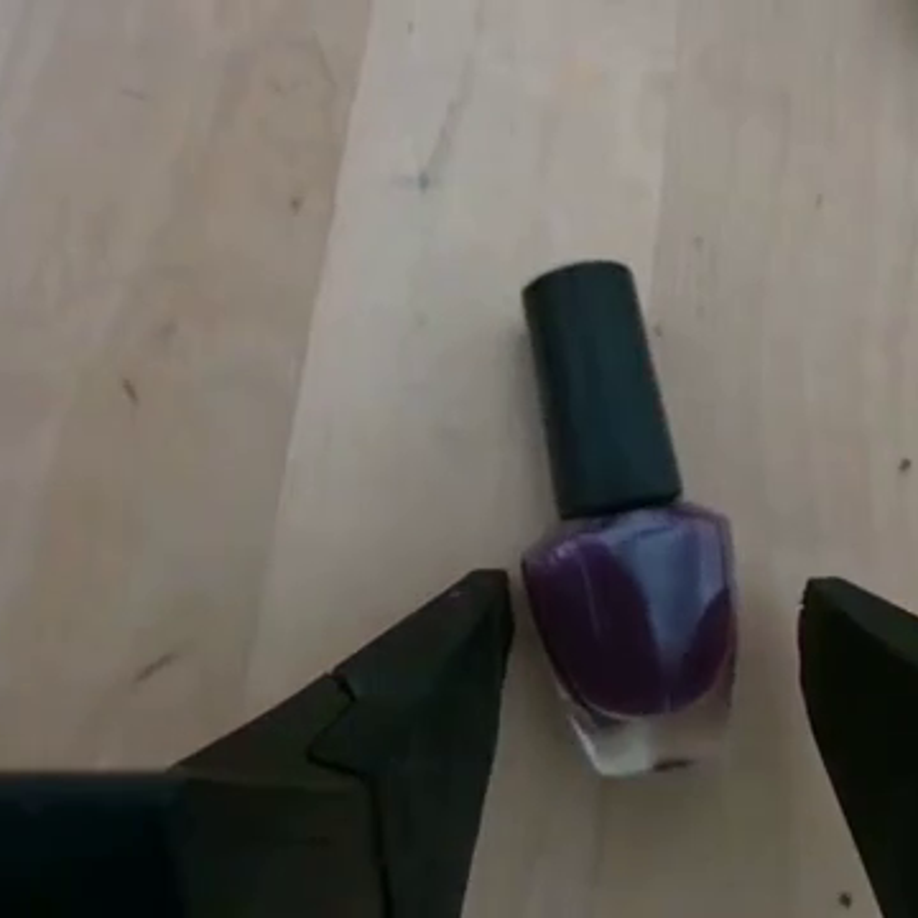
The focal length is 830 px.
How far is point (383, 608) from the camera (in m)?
0.104
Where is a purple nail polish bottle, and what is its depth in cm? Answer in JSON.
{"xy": [628, 608], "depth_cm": 9.2}
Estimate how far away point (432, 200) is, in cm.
11.5
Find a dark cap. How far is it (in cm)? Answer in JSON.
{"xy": [597, 383], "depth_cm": 10.0}
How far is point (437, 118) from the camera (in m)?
0.118
